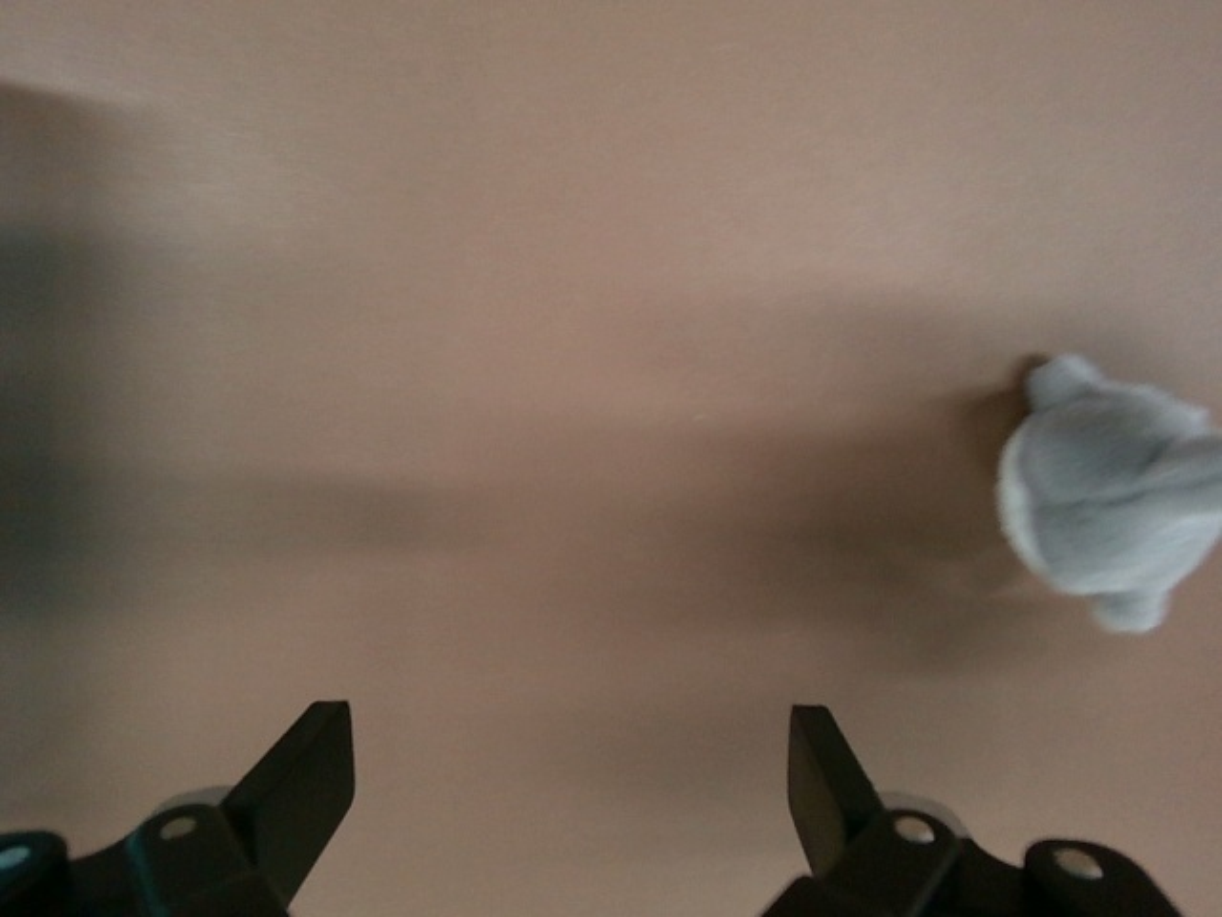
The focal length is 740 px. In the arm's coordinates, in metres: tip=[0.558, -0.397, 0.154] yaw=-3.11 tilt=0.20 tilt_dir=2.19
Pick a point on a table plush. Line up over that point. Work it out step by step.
Table plush: at (1110, 493)
Going straight down, the gripper lands at: (551, 524)
Gap right in the image: about 0.201 m
Gap up in the image: about 0.022 m
Image right, in the arm's axes = (cos(yaw), sin(yaw)) = (cos(-3.11), sin(-3.11)) = (-1.000, -0.032)
Image up, in the arm's axes = (-sin(yaw), cos(yaw)) = (0.032, -1.000)
Move = gap right * image right + gap up * image up = 0.201 * (-1.000, -0.032) + 0.022 * (0.032, -1.000) = (-0.200, -0.028) m
Goal = tip + move = (0.558, -0.397) + (-0.200, -0.028) = (0.358, -0.425) m
Distance to move = sqrt((-0.200)^2 + (-0.028)^2) = 0.202 m
Already lined up (within 0.02 m)? 0.202 >= 0.02, so no
